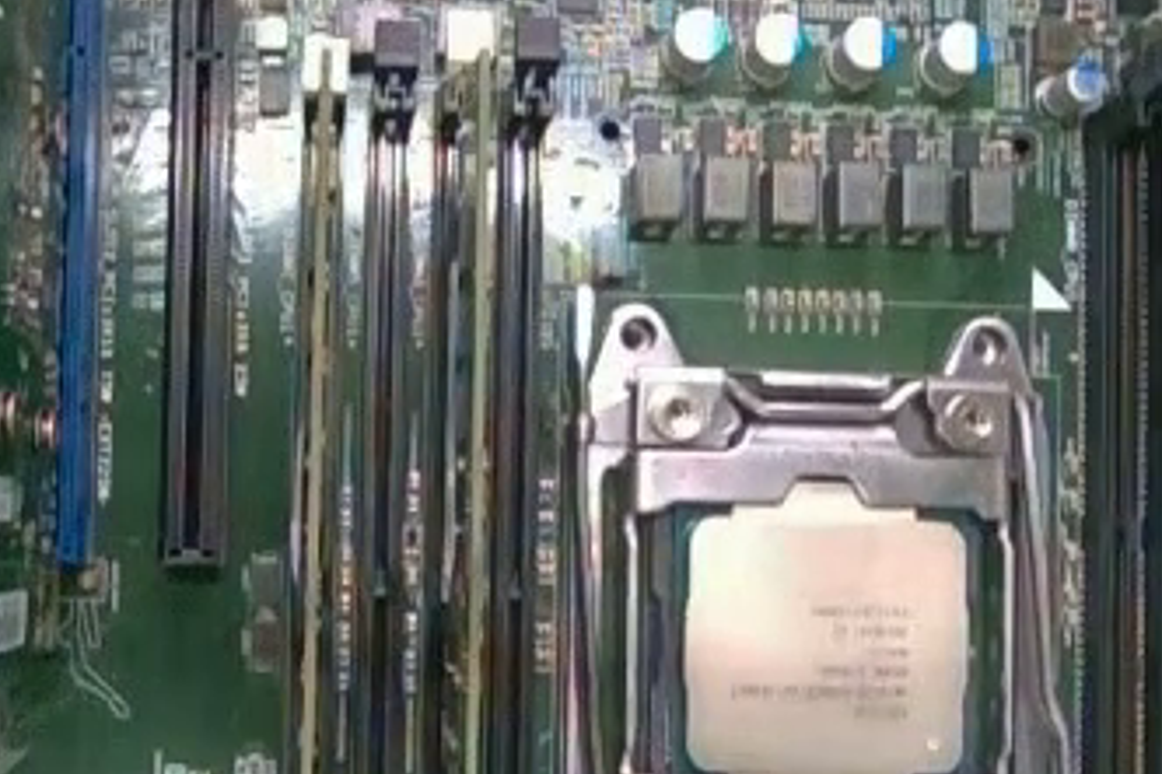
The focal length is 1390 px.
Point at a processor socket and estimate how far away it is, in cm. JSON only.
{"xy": [817, 730], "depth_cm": 20.8}
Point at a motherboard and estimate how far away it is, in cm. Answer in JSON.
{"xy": [201, 362], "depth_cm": 21.0}
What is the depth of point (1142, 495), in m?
0.218
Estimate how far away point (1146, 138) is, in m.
0.214
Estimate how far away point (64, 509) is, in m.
0.204
